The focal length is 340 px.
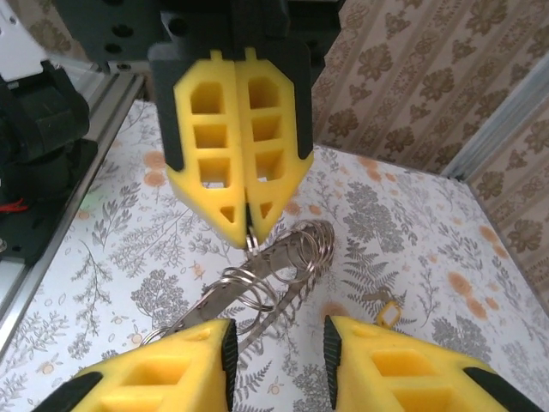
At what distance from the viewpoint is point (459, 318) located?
46.8cm

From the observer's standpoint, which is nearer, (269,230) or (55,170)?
(269,230)

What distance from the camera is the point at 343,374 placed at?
7.2cm

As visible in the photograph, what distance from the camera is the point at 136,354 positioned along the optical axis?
0.069 meters

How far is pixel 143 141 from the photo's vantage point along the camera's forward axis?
0.511 meters

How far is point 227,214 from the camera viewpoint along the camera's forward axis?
0.384 feet

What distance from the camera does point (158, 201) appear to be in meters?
0.442

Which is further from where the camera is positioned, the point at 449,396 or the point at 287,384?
the point at 287,384

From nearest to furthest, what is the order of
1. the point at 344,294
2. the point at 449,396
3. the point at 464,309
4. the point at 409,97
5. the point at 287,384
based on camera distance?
the point at 449,396 → the point at 287,384 → the point at 344,294 → the point at 464,309 → the point at 409,97

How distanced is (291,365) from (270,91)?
0.314m

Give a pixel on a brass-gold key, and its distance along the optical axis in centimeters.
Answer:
[388,315], 43.1 centimeters

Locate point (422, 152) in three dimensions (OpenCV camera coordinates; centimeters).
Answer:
(34.1, -12.5, 78.2)

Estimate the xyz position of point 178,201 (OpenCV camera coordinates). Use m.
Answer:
(-0.132, -0.006, 0.452)

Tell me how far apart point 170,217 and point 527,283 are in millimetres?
605

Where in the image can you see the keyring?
[287, 258]

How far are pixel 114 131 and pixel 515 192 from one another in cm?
75.6

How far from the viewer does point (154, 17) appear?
110 millimetres

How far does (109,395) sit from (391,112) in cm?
73.7

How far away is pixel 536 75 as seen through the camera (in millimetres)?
639
